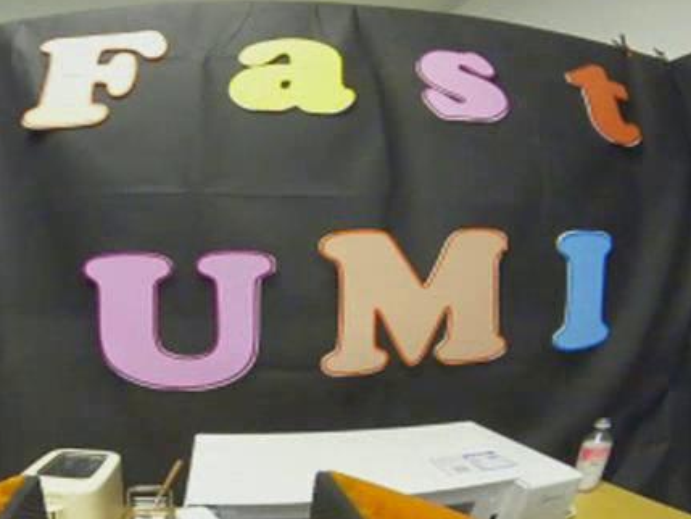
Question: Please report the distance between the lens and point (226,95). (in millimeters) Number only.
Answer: 763

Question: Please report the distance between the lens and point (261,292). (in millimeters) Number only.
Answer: 753

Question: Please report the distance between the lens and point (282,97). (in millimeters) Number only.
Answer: 783

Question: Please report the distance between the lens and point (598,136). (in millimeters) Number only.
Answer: 913

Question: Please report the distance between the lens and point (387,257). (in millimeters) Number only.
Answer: 797

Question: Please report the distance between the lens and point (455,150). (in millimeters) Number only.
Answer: 836

